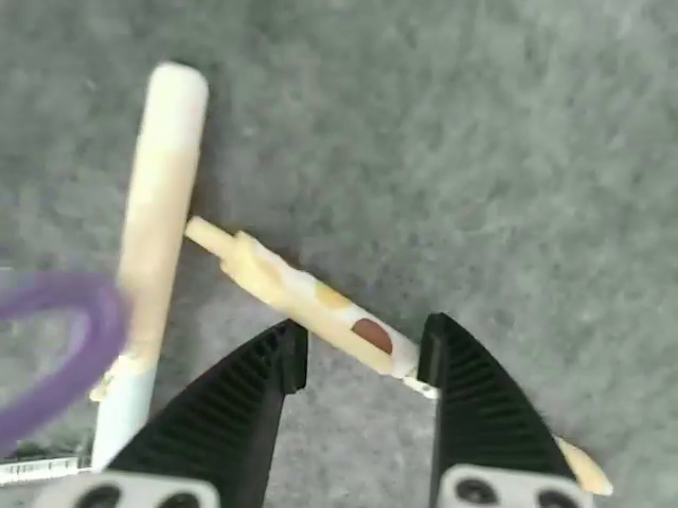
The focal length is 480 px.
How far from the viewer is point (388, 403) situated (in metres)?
0.138

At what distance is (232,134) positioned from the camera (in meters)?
0.103

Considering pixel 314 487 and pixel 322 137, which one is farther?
pixel 314 487

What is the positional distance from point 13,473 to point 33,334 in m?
0.061

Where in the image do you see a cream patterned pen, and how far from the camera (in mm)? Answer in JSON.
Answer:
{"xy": [317, 301], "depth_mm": 118}

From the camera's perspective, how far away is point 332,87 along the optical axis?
0.319ft

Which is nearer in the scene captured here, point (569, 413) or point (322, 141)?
point (322, 141)

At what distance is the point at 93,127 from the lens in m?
0.102

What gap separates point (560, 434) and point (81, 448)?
145 mm

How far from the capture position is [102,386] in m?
0.130

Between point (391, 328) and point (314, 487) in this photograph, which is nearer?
point (391, 328)

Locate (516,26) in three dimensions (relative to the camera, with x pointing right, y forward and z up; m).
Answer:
(0.032, 0.091, 0.043)

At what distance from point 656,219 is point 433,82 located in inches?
2.34

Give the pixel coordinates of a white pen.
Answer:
[159,201]

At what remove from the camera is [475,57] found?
0.093 metres

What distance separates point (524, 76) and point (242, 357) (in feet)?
0.272

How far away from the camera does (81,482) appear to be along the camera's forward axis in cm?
7.0

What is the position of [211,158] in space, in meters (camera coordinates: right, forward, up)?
(-0.031, 0.106, 0.021)

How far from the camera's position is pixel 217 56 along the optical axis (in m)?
0.095
